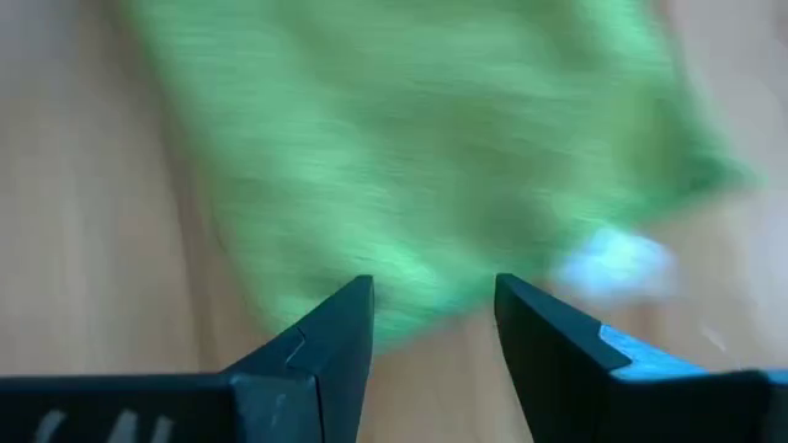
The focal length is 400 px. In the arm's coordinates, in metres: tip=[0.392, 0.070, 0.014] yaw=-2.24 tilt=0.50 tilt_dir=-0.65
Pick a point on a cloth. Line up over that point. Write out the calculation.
Cloth: at (431, 135)
Going straight down, the gripper lands at: (436, 291)
Offset right in the image ≈ -0.001 m
Offset up in the image ≈ 0.051 m
Image right, in the arm's axes = (cos(yaw), sin(yaw)) = (cos(-2.24), sin(-2.24)) = (-0.620, -0.784)
Image up, in the arm's axes = (-sin(yaw), cos(yaw)) = (0.784, -0.620)
Move = offset right × image right + offset up × image up = -0.001 × (-0.620, -0.784) + 0.051 × (0.784, -0.620) = (0.041, -0.031) m
Target = tip + move = (0.392, 0.070) + (0.041, -0.031) = (0.433, 0.039) m
Distance to move = √(0.041² + (-0.031)²) = 0.051 m
Lined up already (within 0.02 m)? 0.051 ≥ 0.02, so no
